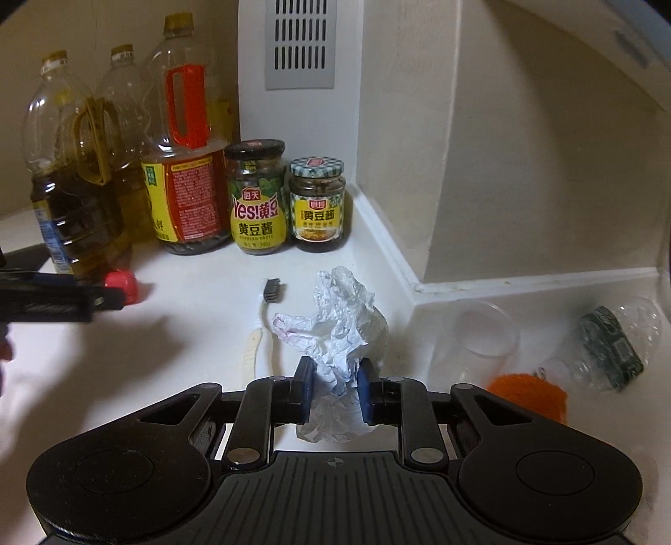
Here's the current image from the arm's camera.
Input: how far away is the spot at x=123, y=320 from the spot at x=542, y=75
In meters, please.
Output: 0.400 meters
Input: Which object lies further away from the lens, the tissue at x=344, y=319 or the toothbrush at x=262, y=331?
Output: the toothbrush
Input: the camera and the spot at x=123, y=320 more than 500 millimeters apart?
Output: no
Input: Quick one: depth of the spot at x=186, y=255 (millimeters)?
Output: 355 millimeters
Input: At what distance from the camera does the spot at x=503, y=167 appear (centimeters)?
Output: 16.9 centimeters
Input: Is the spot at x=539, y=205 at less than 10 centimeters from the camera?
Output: no
